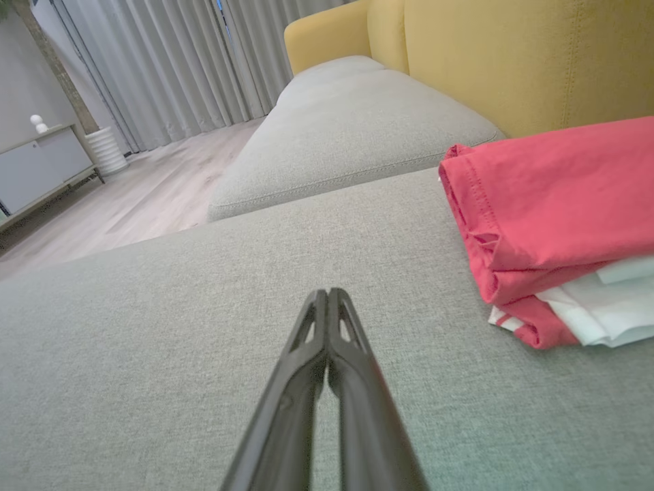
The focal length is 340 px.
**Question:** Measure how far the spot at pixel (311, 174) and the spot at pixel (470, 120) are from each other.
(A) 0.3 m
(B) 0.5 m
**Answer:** A

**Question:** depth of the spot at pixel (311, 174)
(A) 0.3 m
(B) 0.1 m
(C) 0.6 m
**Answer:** C

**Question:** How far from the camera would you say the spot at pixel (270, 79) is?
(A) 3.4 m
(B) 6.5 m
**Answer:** A

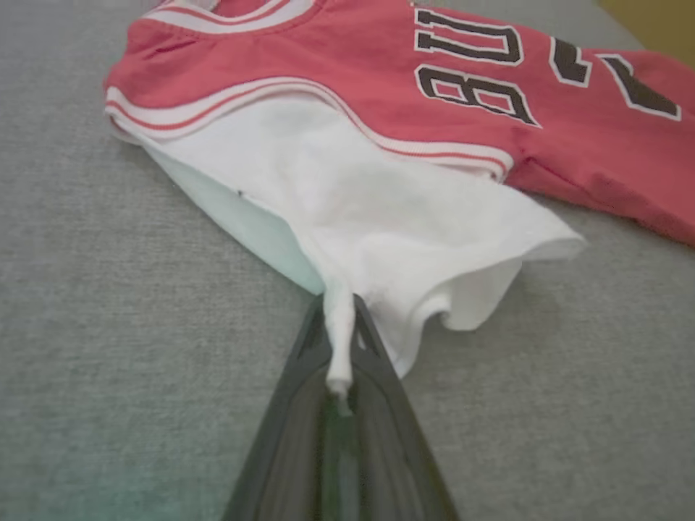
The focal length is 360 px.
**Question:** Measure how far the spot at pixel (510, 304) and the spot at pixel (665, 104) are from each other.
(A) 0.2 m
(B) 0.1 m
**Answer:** A

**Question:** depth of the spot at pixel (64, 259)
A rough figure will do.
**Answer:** 0.1 m.

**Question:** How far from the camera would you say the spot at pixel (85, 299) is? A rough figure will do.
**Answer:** 0.1 m.

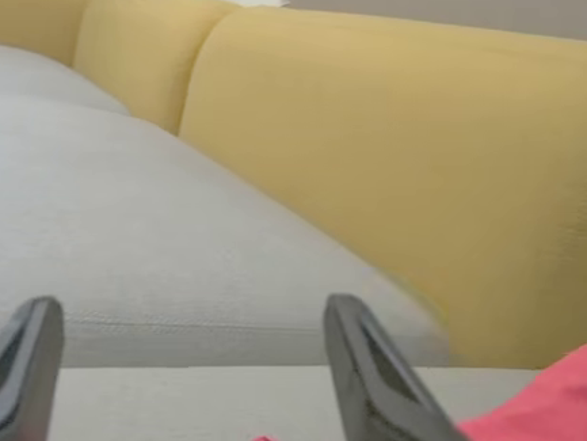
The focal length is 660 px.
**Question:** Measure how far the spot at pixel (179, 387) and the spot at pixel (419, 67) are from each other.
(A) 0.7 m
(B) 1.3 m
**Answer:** A

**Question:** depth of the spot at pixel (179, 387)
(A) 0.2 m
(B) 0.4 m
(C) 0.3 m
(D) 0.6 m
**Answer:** B

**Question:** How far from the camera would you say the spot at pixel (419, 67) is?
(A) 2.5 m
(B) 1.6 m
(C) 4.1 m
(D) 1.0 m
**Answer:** D

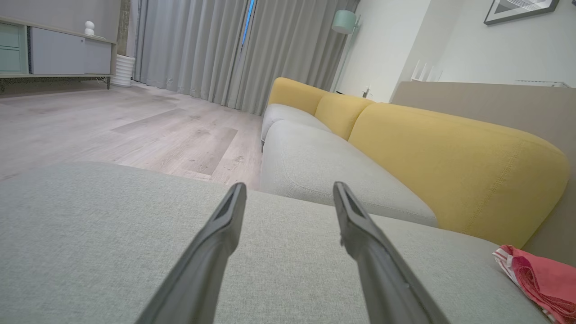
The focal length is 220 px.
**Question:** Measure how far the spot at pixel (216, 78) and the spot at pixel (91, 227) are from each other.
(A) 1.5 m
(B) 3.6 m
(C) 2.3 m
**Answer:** B

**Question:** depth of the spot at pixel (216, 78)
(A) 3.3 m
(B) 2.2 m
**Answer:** A

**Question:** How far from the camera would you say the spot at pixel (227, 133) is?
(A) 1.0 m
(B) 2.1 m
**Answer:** B

